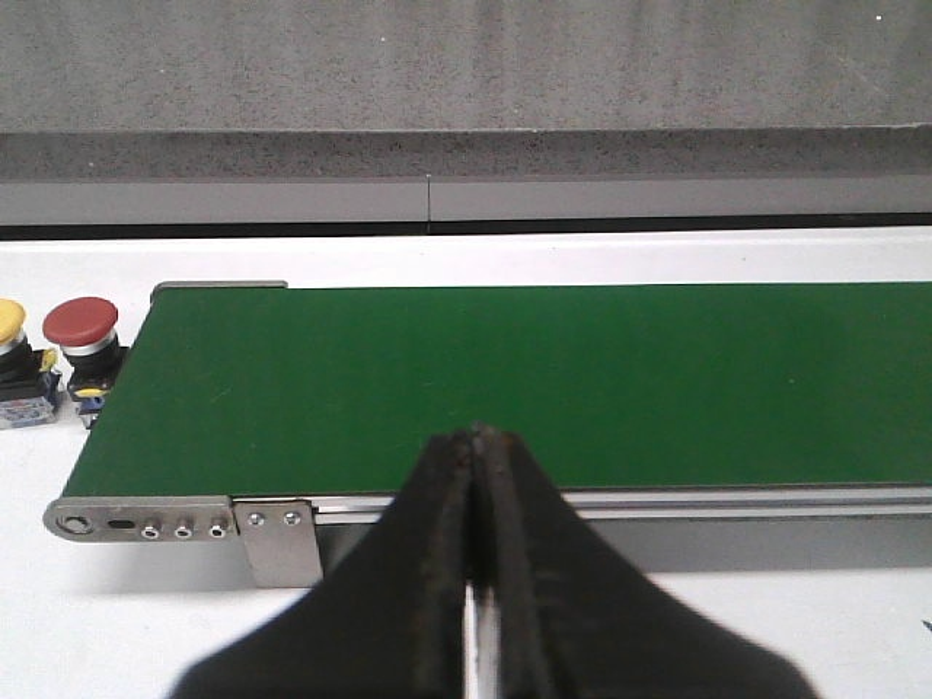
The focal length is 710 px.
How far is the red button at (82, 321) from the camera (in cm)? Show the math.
True size: about 3.8 cm
Endpoints: (44, 321), (115, 321)
Size in pixels = 115 - 44 = 71 px
Depth = focal length * true size / size in pixels = 710 * 3.8 / 71 = 38.0 cm
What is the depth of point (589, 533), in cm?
8.3
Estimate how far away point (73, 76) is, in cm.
59.0
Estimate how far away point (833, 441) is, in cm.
34.7
